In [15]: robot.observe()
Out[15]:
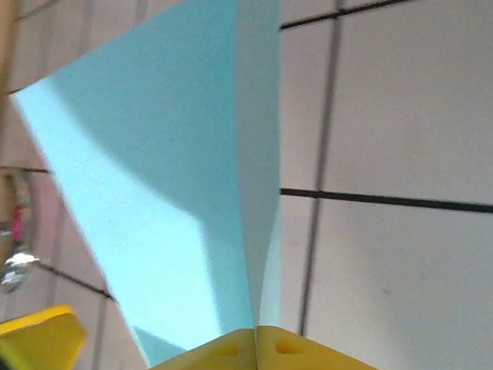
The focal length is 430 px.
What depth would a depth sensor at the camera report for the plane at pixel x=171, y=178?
about 4.4 inches
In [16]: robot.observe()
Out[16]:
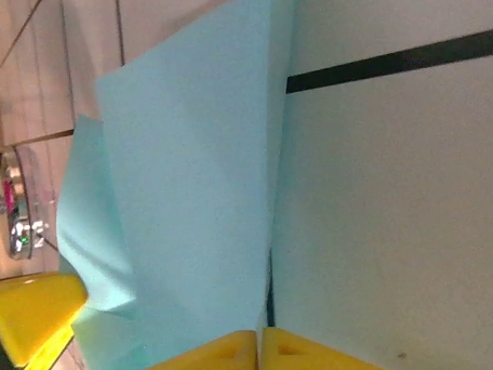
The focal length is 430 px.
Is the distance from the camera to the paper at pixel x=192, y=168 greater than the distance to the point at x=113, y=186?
no
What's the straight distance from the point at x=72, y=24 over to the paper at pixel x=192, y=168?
about 6.7 inches
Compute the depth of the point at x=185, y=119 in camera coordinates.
about 5.4 inches
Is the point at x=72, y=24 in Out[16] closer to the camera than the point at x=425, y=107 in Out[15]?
no
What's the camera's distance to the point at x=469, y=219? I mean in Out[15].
about 7.1 inches
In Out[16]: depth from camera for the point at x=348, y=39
about 3.5 inches
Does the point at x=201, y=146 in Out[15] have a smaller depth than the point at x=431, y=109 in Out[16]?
no
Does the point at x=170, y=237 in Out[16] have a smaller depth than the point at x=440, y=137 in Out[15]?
yes
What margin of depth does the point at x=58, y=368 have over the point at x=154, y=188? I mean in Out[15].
about 2.3 inches
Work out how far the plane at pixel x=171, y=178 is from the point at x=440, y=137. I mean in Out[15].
about 5.3 inches
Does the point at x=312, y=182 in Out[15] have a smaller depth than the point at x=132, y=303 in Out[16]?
no
